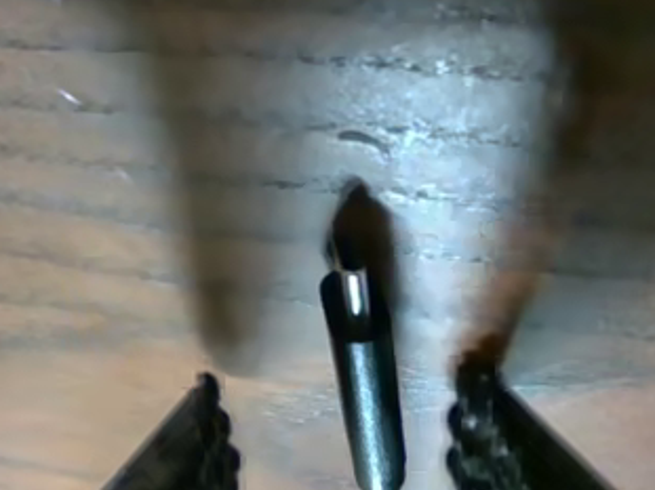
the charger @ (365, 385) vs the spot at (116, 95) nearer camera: the spot at (116, 95)
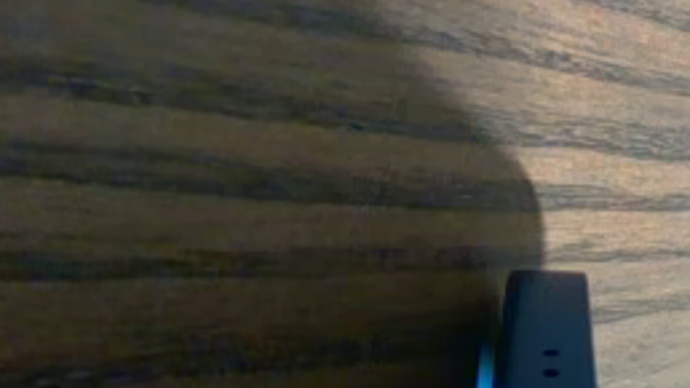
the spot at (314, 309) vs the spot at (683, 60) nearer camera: the spot at (314, 309)
